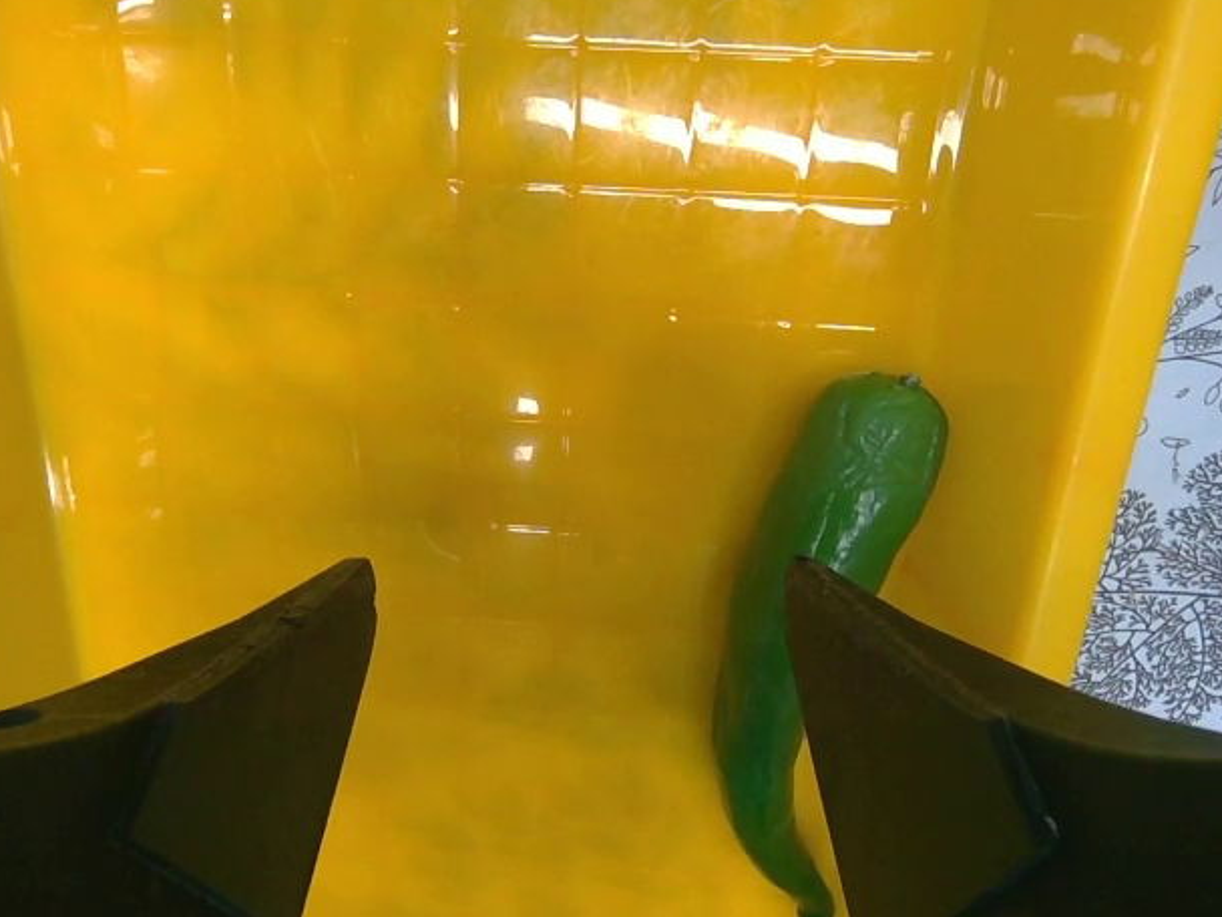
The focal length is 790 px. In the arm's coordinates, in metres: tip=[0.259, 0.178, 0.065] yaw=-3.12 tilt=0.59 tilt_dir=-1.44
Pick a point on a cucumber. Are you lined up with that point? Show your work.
Cucumber: at (859, 473)
Going straight down, the gripper lands at: (595, 495)
Error right in the picture ≈ 0.056 m
Error up in the picture ≈ 0.015 m
Picture right, in the arm's axes = (cos(yaw), sin(yaw)) = (cos(-3.12), sin(-3.12)) = (-1.000, -0.022)
Picture up, in the arm's axes = (-sin(yaw), cos(yaw)) = (0.022, -1.000)
Move = error right × picture right + error up × picture up = 0.056 × (-1.000, -0.022) + 0.015 × (0.022, -1.000) = (-0.056, -0.016) m
New position = tip + move = (0.259, 0.178) + (-0.056, -0.016) = (0.203, 0.162) m
Length of the move = √((-0.056)² + (-0.016)²) = 0.058 m
Lined up (within 0.02 m)? 0.058 ≥ 0.02, so no
